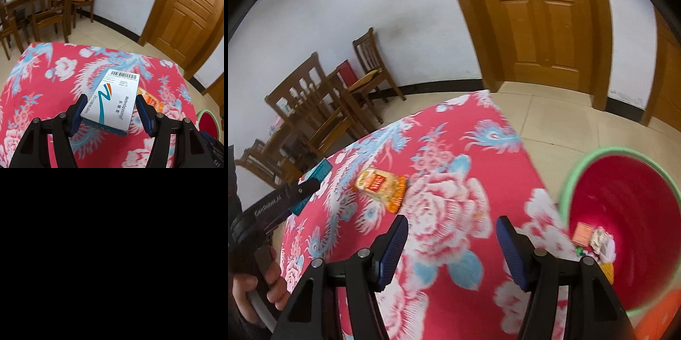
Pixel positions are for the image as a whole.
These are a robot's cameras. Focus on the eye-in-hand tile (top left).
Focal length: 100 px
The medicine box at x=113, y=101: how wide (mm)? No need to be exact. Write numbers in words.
forty-eight millimetres

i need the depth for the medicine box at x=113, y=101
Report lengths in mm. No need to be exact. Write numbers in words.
one hundred two millimetres

